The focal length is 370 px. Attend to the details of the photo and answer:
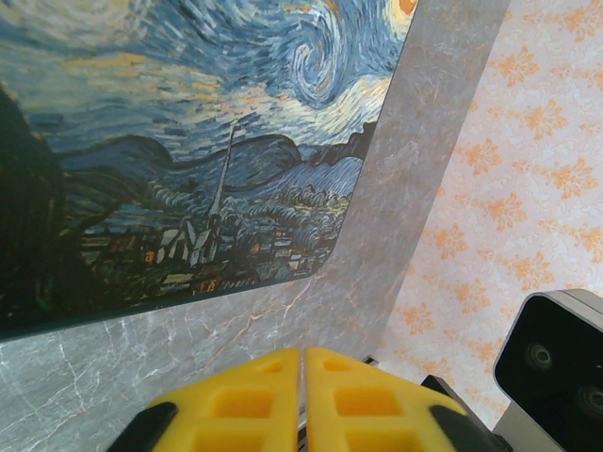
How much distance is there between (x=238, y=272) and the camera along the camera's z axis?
0.350 feet

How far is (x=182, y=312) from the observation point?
20.4cm

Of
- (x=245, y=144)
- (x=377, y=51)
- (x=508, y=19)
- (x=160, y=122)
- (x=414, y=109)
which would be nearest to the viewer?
(x=160, y=122)

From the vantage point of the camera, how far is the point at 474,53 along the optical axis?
1.517 feet

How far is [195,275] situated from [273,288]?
0.603ft

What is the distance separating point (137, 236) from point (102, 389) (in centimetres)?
14.3

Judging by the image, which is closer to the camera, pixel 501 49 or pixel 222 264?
pixel 222 264

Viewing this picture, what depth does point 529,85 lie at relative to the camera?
0.55 metres

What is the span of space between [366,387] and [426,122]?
39.1cm

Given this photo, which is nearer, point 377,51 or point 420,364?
point 377,51

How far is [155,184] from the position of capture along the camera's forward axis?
7.4cm

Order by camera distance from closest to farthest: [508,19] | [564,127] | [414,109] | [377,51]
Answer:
[377,51] < [414,109] < [564,127] < [508,19]

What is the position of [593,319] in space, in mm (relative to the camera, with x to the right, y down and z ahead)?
(91, 28, 113)

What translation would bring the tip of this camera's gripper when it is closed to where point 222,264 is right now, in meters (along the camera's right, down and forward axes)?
(-0.021, -0.025, 0.006)

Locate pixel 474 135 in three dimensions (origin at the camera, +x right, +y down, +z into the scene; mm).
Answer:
(282, -146, 585)

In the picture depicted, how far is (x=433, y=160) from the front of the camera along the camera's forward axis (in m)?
0.48

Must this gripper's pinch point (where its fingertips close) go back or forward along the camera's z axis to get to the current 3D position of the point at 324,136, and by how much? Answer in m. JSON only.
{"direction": "forward", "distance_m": 0.023}

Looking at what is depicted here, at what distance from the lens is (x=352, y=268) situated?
1.273 feet

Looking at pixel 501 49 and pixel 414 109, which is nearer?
pixel 414 109

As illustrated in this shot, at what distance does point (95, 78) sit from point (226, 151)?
0.03 meters

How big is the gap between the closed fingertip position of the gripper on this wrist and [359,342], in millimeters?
440

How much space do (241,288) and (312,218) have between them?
0.04 meters

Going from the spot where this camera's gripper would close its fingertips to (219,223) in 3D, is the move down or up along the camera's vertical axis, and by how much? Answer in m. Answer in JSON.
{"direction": "up", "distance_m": 0.036}

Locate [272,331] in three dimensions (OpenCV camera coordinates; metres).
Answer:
(-0.019, 0.084, 0.297)

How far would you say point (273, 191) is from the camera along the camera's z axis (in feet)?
0.35

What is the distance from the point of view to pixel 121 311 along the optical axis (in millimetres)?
78
